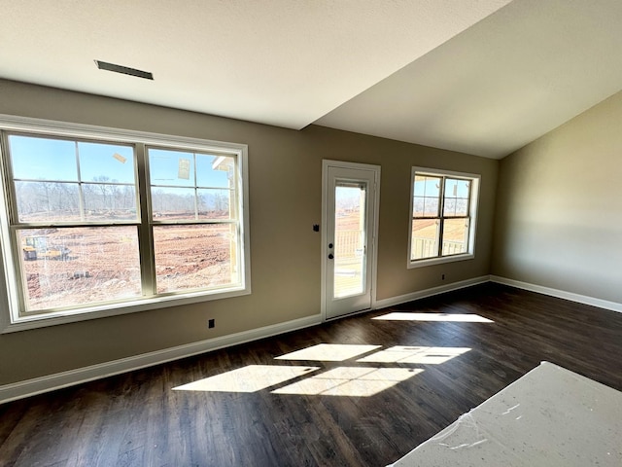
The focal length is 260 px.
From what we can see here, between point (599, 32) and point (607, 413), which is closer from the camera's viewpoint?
point (607, 413)

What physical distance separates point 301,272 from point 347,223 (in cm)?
94

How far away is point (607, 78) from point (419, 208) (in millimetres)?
2743

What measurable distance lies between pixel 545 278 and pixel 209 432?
225 inches

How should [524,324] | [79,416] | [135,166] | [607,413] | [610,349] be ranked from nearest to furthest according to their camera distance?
[607,413]
[79,416]
[135,166]
[610,349]
[524,324]

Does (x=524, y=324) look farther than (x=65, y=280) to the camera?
Yes

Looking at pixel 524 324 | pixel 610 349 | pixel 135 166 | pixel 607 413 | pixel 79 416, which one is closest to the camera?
pixel 607 413

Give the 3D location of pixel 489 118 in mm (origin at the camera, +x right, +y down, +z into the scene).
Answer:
(2528, -1633, 3697)

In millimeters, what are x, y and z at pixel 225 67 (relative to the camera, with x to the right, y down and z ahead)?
(-565, -1101, 1732)

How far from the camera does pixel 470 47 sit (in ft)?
7.72

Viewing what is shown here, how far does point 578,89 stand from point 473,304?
10.8ft

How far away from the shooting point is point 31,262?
2139 mm

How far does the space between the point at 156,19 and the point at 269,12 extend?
57cm

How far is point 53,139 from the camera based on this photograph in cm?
213

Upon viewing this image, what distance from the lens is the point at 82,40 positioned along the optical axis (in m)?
1.44

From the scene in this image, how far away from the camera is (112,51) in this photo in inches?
60.4

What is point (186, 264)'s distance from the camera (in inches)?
108

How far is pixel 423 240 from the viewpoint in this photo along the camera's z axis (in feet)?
14.9

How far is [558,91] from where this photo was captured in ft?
11.2

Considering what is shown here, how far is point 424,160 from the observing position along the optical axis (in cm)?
422

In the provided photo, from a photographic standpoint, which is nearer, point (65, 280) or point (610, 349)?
point (65, 280)

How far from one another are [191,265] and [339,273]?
1895 mm

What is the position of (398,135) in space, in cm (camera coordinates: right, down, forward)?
(127, -141, 376)
